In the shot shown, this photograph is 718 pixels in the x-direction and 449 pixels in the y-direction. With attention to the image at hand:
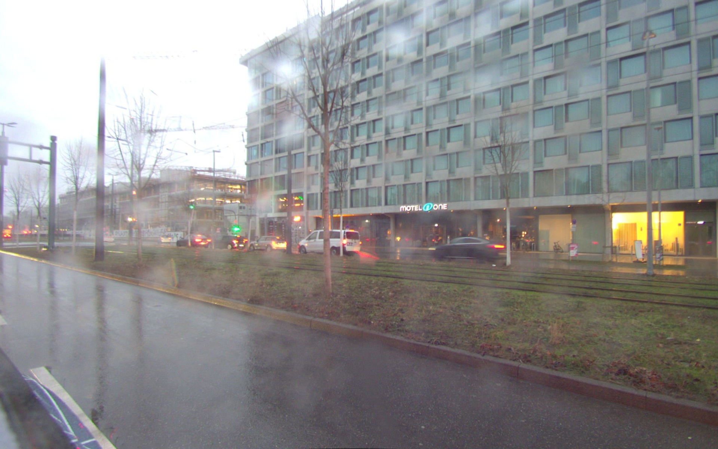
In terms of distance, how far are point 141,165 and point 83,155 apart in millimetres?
10469

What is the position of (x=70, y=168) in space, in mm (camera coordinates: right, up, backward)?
(-15940, 2998, -20992)

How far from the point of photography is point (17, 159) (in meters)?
22.8

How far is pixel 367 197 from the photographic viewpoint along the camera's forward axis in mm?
48323

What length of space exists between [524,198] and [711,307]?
100 ft

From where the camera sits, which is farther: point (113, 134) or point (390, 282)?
point (113, 134)

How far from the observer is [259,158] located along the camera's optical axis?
6731 centimetres

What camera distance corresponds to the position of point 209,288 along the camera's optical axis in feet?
29.1

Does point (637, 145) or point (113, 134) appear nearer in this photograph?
point (113, 134)

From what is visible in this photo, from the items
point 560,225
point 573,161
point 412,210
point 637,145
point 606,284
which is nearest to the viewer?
point 606,284

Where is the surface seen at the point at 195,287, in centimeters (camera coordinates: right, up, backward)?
(-375, -148, -882)

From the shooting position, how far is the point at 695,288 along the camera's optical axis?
882 centimetres

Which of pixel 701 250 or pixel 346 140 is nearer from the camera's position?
pixel 346 140

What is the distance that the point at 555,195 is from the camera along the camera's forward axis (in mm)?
33714

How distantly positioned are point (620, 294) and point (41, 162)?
30489 millimetres

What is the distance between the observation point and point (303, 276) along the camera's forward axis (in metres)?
11.6

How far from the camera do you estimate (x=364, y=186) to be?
4826 centimetres

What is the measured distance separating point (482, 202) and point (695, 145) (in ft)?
53.7

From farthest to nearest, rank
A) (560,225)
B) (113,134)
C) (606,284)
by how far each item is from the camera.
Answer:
(560,225) → (113,134) → (606,284)

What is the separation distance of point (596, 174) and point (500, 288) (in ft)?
95.3

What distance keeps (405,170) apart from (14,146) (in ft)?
113

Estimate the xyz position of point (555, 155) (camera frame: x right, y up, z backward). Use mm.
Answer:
(18322, 5994, -33782)

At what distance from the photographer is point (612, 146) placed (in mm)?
30889
